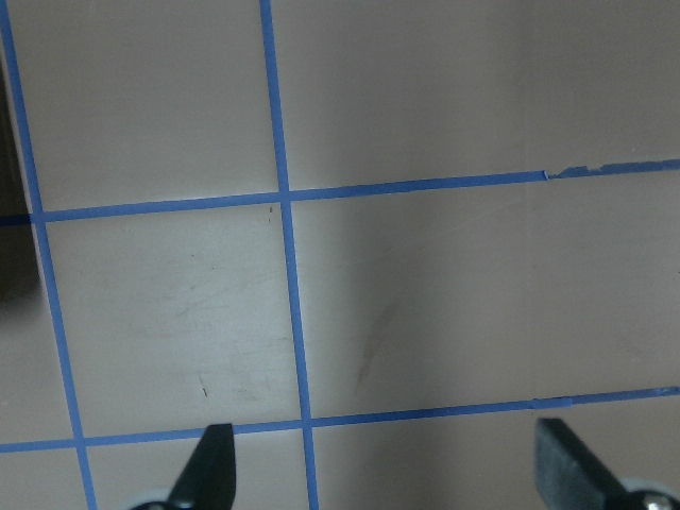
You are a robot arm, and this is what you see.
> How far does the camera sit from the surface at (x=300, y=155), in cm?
47.3 centimetres
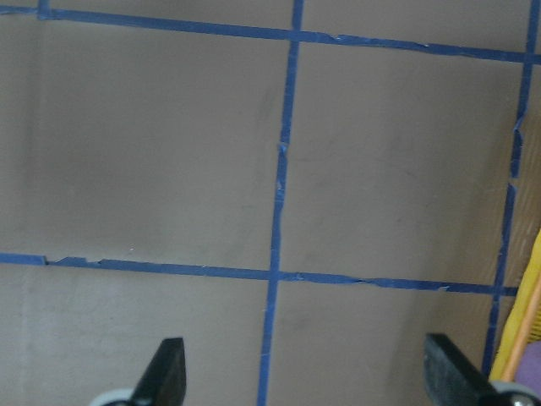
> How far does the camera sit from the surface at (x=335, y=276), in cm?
40.6 centimetres
